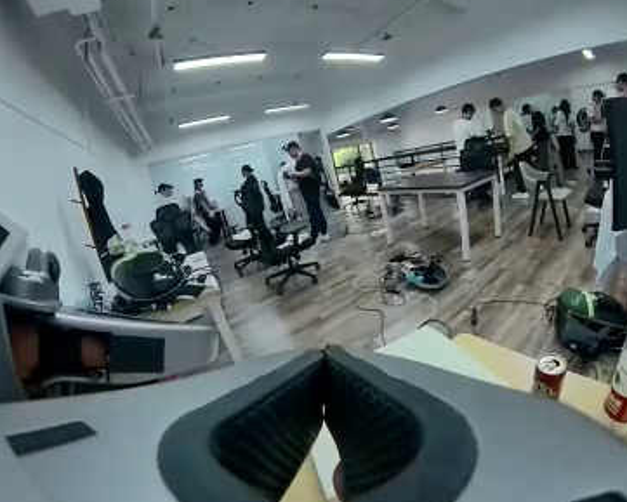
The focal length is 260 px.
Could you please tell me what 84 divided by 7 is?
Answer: 12
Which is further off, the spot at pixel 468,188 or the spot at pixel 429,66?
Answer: the spot at pixel 429,66
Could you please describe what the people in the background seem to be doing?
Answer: They are standing around in small groups in a large room, and some seem to be looking at or handling things.
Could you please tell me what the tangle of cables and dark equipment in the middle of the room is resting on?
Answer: The wooden floor
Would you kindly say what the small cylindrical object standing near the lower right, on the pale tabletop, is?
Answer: It is a dark red drink can.
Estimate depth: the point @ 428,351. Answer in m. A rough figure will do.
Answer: ~0.5m
